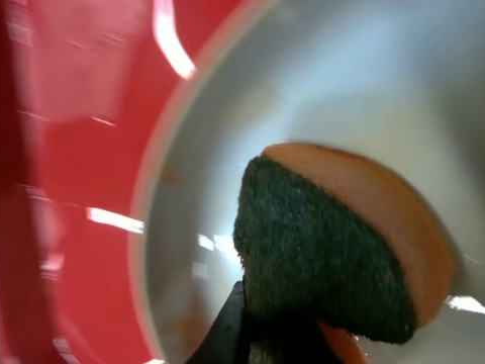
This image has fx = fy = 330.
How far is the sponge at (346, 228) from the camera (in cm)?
8.3
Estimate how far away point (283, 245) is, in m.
0.08
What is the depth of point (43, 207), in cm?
11.3
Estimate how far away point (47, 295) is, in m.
0.13
